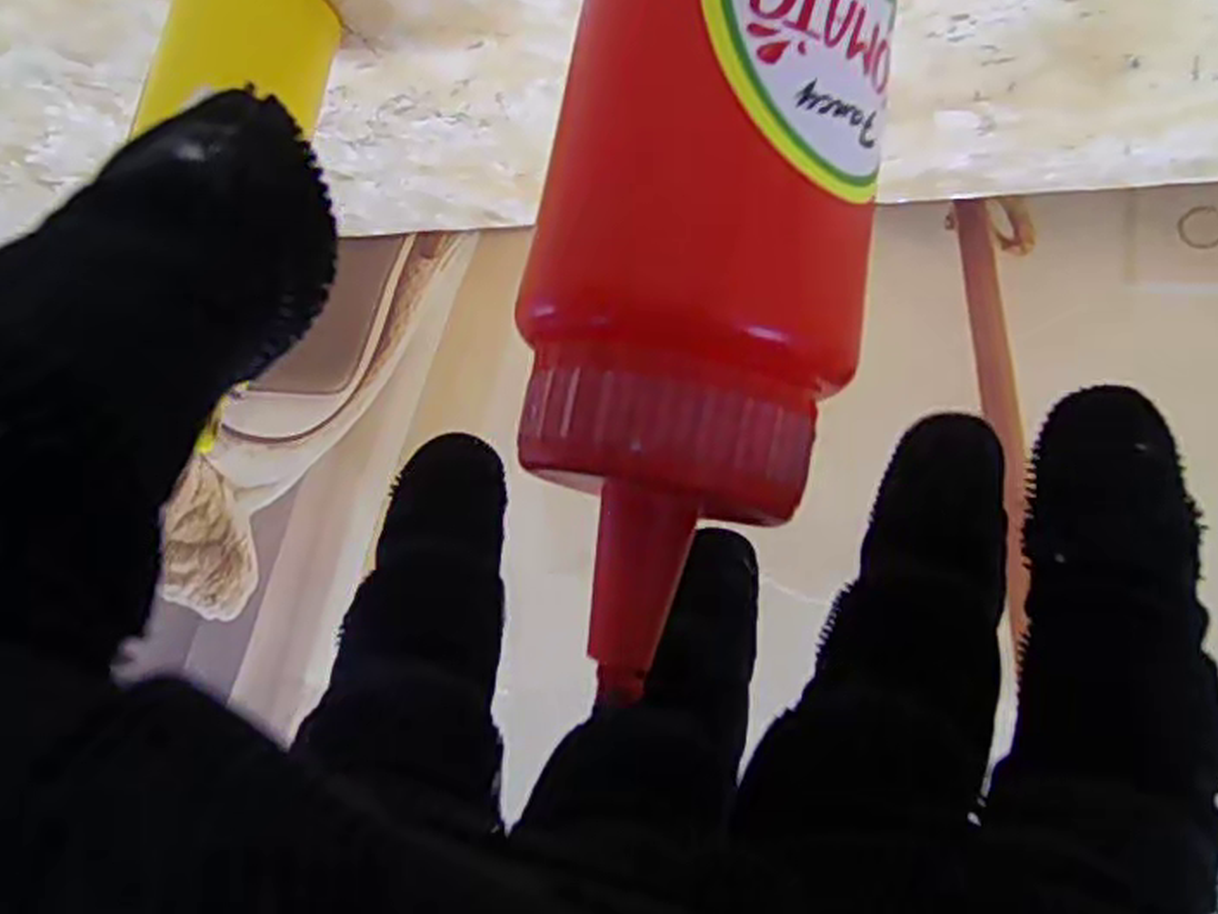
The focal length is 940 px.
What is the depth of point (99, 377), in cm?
6.1
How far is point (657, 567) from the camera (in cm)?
11.5
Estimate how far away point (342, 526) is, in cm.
42.0
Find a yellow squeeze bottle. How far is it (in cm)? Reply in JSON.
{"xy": [235, 33], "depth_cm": 25.7}
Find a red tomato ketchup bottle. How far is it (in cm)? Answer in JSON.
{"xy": [719, 83], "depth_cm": 11.5}
